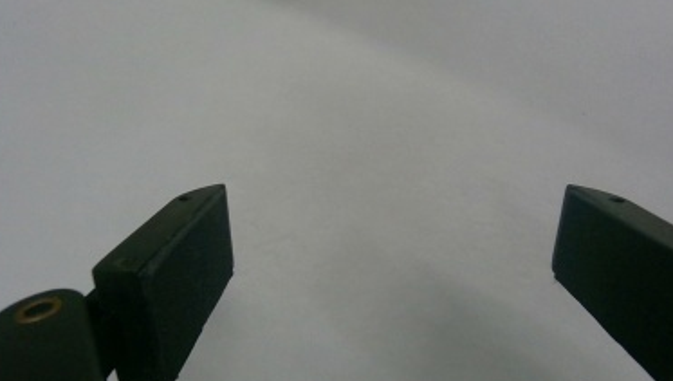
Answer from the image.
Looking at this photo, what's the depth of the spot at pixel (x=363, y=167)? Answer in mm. That's 155 mm.
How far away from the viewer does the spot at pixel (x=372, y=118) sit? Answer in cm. Approximately 16.6 cm.
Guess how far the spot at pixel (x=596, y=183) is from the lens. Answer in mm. That's 149 mm.
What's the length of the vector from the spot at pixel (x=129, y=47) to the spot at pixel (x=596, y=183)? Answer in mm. Roughly 214 mm in a straight line.
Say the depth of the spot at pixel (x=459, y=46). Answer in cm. Around 18.7 cm.
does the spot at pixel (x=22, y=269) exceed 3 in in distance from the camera yes
